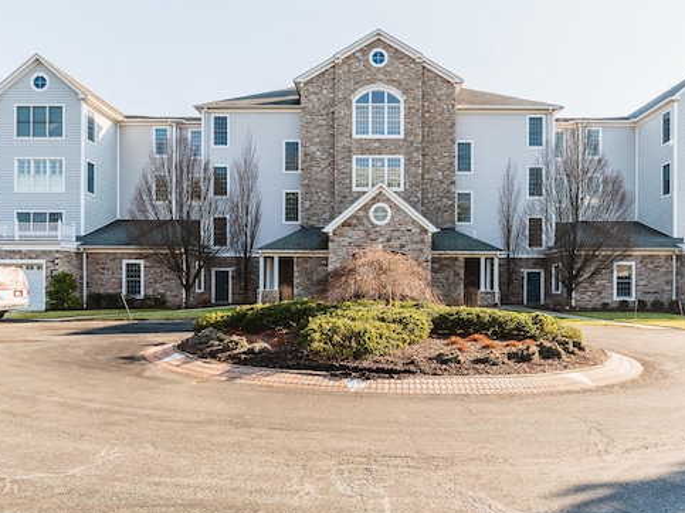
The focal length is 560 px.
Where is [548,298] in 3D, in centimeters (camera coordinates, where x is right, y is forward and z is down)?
(1212, 3258, 247)

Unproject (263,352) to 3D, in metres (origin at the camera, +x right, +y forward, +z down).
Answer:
(-1.64, 11.84, 1.98)

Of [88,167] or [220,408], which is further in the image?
[88,167]

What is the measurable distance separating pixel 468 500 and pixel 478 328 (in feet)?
27.5

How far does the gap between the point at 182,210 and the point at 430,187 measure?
46.0 ft

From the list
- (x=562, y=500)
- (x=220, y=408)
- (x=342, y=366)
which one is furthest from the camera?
(x=342, y=366)

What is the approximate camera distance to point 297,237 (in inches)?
1203

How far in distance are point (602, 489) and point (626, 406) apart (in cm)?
388

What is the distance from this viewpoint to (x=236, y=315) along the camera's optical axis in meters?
14.5

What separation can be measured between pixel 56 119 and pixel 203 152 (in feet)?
26.7

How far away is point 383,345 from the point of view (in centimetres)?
1126

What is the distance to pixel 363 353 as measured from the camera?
36.1 feet

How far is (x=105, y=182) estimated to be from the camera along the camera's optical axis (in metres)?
35.1

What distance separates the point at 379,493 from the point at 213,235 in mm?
29240

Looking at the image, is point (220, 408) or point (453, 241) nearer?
point (220, 408)

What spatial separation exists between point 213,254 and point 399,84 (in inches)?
567

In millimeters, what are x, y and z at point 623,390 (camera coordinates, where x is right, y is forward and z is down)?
(5151, 10094, 2459)

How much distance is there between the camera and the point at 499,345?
12320 mm

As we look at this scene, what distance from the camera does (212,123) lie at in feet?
111

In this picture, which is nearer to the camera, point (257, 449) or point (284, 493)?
point (284, 493)

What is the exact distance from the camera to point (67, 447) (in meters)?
7.15

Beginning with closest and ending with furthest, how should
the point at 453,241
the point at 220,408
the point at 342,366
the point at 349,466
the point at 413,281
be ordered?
the point at 349,466 < the point at 220,408 < the point at 342,366 < the point at 413,281 < the point at 453,241

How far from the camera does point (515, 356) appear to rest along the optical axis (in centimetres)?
1133
